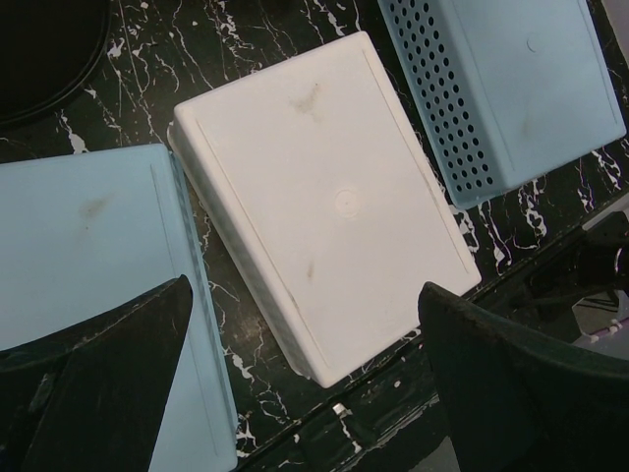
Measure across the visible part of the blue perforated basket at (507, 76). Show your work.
True span ~ 20.9 cm
Edges: (416, 106), (596, 40)
Span in the image = sqrt((596 - 416)**2 + (106 - 40)**2) = 192 px
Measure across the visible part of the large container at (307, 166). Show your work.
True span ~ 26.0 cm
Edges: (260, 72), (394, 341)
Span in the image = sqrt((394 - 260)**2 + (341 - 72)**2) = 301 px
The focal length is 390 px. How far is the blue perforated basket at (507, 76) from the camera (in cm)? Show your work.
Depth = focal length * true span / span in the image = 390 * 20.9 / 192 = 42.5 cm
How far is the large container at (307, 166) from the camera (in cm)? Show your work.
Depth = focal length * true span / span in the image = 390 * 26.0 / 301 = 33.7 cm
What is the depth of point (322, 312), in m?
0.33
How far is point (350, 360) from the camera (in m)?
0.33
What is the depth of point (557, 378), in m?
0.07
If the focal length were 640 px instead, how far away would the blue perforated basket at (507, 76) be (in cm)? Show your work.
Depth = focal length * true span / span in the image = 640 * 20.9 / 192 = 69.7 cm
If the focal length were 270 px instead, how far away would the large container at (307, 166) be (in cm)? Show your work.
Depth = focal length * true span / span in the image = 270 * 26.0 / 301 = 23.3 cm
